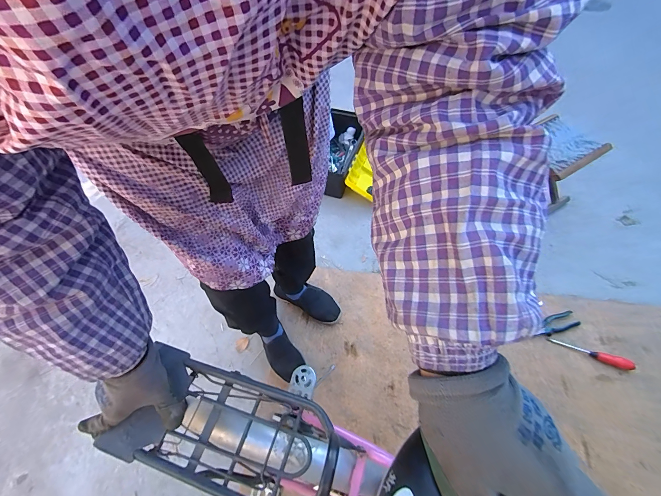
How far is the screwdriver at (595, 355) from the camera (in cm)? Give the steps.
Opposite edges: (546, 338), (636, 368)
Physical span across the view ≈ 29.5 cm
Span in pixels = √((636 - 546)² + (368 - 338)²) = 95 px
Focal length ≈ 300 px
Depth = focal length · physical span / span in pixels = 300 · 29.5 / 95 = 93.2 cm
